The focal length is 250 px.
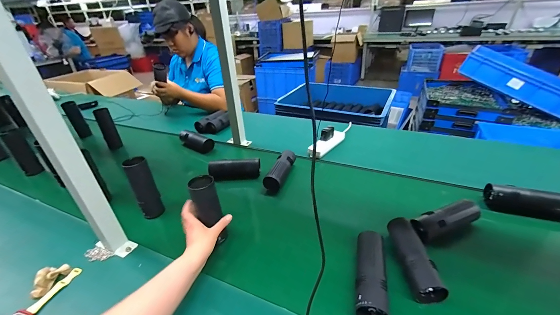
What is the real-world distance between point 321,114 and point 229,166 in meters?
0.717

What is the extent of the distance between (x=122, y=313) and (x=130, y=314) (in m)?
0.010

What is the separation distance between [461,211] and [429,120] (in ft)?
4.040

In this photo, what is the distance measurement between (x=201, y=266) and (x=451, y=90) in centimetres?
217.0

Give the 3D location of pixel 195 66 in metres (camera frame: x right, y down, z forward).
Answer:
(-0.468, -0.503, 1.368)

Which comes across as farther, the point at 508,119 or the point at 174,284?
the point at 508,119

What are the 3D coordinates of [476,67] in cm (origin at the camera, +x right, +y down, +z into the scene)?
(132.9, -61.2, 167.1)

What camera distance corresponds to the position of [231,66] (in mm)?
841

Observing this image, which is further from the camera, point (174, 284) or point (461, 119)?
point (461, 119)

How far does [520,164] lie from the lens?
2.588ft

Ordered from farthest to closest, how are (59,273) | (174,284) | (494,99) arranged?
(494,99)
(59,273)
(174,284)

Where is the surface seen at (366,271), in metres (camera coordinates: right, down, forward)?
(0.162, 0.215, 0.463)

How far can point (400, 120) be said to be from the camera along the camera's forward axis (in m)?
2.252

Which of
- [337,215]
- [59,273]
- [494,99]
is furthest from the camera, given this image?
[494,99]

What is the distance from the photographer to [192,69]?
1.388m

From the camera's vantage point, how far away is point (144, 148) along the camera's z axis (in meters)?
1.123

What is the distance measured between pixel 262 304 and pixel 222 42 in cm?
74.3

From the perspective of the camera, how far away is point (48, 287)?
19.07 inches

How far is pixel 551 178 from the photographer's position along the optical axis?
2.397ft

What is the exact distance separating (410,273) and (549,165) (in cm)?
67.4

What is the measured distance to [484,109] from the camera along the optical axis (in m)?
1.482

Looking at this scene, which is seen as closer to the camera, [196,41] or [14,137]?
[14,137]

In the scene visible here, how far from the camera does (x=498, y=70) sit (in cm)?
163.3
